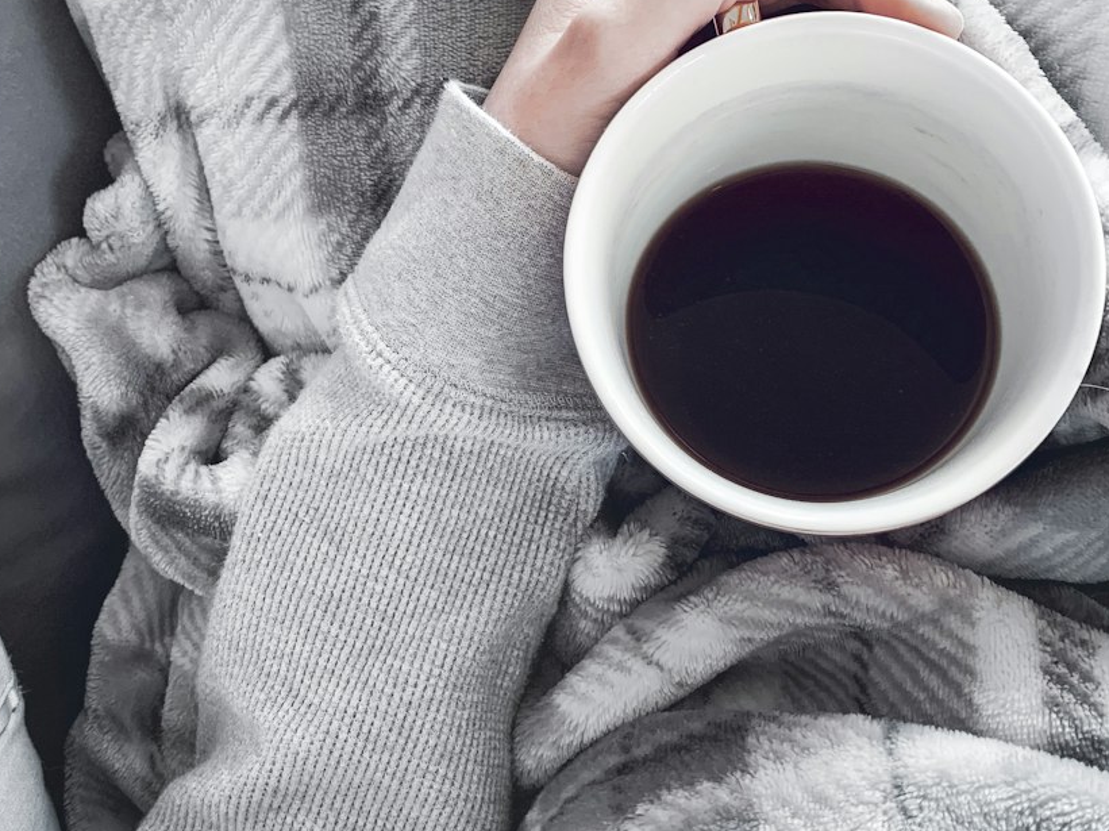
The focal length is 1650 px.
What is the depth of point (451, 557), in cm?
37.0
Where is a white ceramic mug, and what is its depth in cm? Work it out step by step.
Position in the image: (880, 133)
Edge pixels: (599, 143), (1101, 306)
Apparent size = √((1101 - 599)² + (306 - 143)²) = 528 px
Physical size ≈ 9.8 cm
Depth = focal length · physical size / apparent size = 1650 · 9.8 / 528 = 30.6 cm
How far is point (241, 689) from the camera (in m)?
0.374
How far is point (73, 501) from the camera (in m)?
0.430
